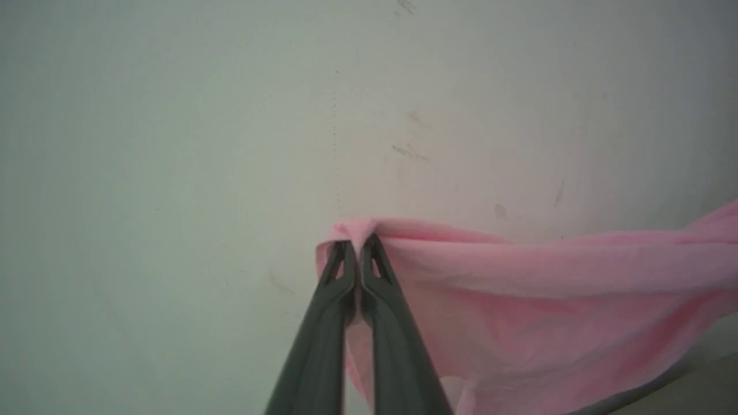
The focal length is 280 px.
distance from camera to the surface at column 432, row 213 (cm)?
22.7
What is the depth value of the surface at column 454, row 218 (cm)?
23.0
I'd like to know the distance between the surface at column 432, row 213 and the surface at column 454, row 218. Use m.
0.019
